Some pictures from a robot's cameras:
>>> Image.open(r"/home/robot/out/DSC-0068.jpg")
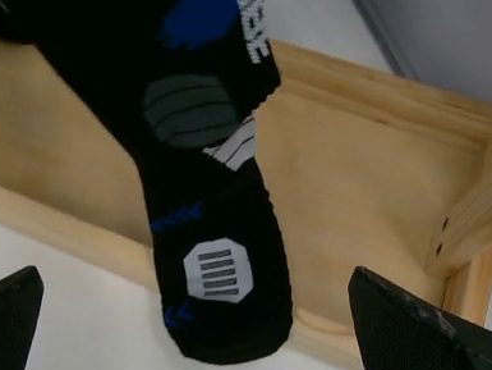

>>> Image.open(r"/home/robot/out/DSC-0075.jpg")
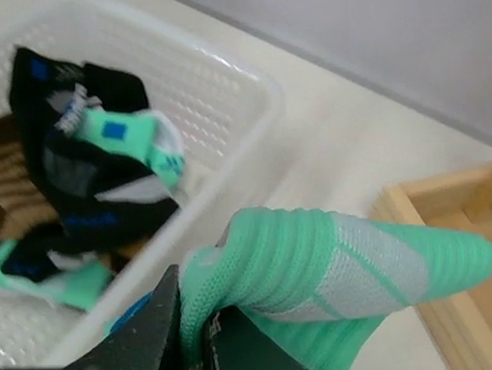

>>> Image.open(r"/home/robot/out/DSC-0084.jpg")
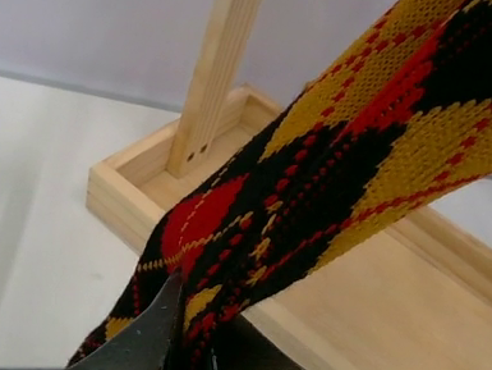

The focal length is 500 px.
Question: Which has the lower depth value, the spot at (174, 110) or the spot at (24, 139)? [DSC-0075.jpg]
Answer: spot at (24, 139)

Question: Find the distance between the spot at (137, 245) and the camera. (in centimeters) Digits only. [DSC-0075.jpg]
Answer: 35.3

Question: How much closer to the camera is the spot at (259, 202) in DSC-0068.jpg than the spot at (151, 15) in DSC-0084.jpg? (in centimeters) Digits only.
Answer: 20.0

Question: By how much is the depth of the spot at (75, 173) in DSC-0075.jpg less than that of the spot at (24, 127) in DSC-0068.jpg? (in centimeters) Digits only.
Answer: 6.1

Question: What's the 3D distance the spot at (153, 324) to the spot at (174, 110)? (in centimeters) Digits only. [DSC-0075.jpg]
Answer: 41.6

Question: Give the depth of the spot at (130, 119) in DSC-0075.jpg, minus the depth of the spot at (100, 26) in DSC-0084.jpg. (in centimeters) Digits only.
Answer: -10.1

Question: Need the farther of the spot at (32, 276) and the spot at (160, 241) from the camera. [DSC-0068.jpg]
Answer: spot at (160, 241)

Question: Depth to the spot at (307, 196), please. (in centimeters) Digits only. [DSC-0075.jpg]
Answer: 49.1

